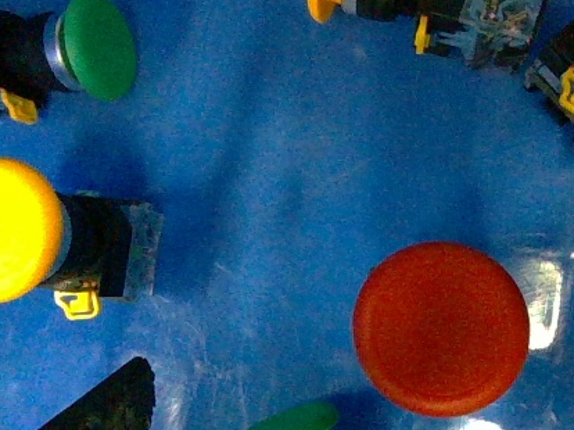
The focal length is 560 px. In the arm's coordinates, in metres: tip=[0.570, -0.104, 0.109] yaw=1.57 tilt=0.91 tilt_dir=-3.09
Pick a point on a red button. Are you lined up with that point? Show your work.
Red button: at (441, 328)
Where the gripper would land if lowered vertically: (368, 389)
Gap right in the picture ≈ 0.015 m
Gap up in the picture ≈ 0.012 m
Picture right, in the arm's axes = (cos(yaw), sin(yaw)) = (cos(1.57), sin(1.57)) = (0.001, 1.000)
Picture up, in the arm's axes = (-sin(yaw), cos(yaw)) = (-1.000, 0.001)
Move = gap right × picture right + gap up × picture up = 0.015 × (0.001, 1.000) + 0.012 × (-1.000, 0.001) = (-0.012, 0.015) m
Goal = tip + move = (0.570, -0.104) + (-0.012, 0.015) = (0.558, -0.089) m
Length of the move = √((-0.012)² + 0.015²) = 0.019 m
Lined up (within 0.02 m)? 0.019 < 0.02, so yes
